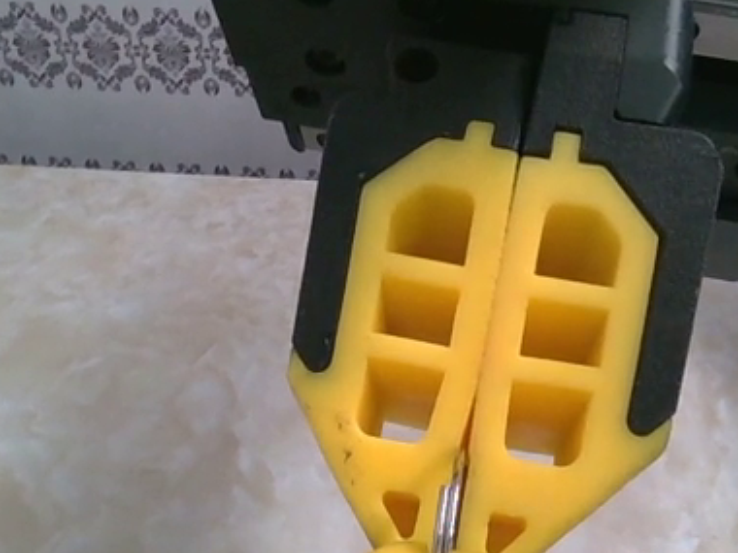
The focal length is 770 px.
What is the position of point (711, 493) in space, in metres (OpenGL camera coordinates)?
(0.155, -0.098, -0.330)

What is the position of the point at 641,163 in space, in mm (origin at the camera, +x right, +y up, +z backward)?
(36, 15, -99)

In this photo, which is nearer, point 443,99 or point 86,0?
point 443,99

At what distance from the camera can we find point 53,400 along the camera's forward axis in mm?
395

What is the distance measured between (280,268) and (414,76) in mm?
392

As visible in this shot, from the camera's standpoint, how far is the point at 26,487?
0.345 meters

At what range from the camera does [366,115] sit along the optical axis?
0.349 ft

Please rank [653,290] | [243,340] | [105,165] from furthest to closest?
1. [105,165]
2. [243,340]
3. [653,290]

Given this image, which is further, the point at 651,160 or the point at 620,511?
the point at 620,511

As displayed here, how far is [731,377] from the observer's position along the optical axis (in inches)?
15.66

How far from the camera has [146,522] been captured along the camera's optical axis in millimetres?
327

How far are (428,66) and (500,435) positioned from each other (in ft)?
0.178

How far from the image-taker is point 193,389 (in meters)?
0.400

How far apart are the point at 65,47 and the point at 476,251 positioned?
65.3 cm

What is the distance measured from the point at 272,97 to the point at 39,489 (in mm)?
274

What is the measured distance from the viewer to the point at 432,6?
0.111 m

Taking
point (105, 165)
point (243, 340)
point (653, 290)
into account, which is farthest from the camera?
point (105, 165)

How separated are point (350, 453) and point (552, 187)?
0.044m

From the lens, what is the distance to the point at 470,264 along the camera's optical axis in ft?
0.331

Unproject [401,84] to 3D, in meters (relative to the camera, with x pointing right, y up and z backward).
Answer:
(0.005, 0.027, -0.110)

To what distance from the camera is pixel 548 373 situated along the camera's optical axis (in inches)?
3.84

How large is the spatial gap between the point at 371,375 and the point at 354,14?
5.4 cm

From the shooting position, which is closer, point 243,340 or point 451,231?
point 451,231
